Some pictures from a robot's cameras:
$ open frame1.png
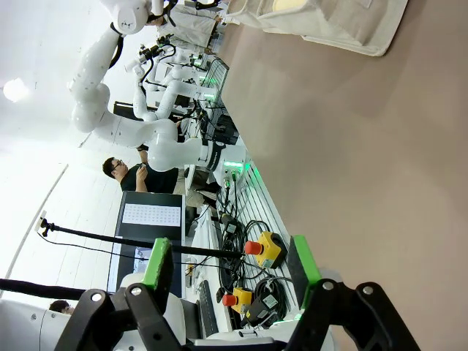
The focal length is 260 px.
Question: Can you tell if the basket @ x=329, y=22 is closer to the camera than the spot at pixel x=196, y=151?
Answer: Yes.

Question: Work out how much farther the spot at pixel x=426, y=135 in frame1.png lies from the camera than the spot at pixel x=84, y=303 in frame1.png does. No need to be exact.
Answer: 139 mm.

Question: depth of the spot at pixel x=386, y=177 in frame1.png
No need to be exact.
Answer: 270 mm.

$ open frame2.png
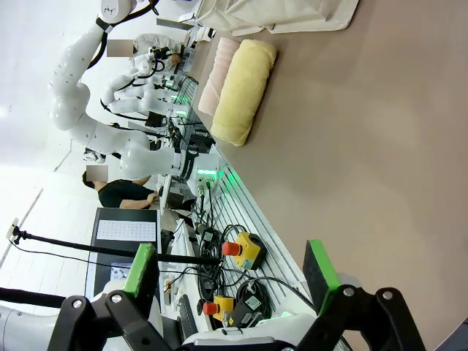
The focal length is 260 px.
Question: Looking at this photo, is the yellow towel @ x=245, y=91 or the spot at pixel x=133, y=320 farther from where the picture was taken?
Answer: The yellow towel @ x=245, y=91.

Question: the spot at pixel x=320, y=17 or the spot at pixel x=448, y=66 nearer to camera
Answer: The spot at pixel x=448, y=66.

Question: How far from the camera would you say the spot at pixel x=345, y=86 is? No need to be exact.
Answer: 306 mm.

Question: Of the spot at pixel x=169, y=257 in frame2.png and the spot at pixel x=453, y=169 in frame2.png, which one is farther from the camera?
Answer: The spot at pixel x=169, y=257 in frame2.png.

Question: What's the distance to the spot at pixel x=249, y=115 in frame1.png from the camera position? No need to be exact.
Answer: 747 mm.

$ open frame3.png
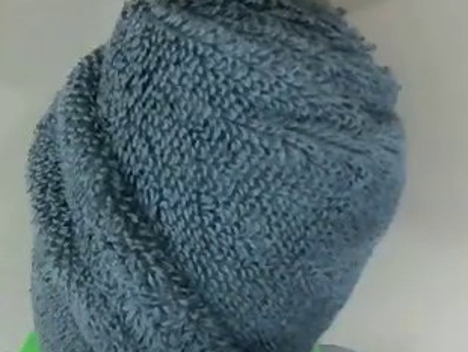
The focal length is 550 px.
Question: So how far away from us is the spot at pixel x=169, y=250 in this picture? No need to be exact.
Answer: 92 mm.

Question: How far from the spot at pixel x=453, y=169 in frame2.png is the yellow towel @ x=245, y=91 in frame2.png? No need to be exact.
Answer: 395 mm.

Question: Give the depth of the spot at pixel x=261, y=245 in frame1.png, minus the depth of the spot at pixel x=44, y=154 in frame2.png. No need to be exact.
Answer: -3389 mm.

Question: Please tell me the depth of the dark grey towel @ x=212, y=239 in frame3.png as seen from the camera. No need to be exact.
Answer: 91 mm.

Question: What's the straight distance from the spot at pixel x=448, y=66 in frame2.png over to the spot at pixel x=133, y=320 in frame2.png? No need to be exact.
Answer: 297 mm.

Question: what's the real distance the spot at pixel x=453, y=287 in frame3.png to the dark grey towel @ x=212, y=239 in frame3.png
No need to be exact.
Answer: 100 mm.

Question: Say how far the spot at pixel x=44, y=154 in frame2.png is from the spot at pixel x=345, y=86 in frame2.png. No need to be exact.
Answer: 5326 mm.

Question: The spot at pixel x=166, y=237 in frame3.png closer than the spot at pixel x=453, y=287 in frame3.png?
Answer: Yes.

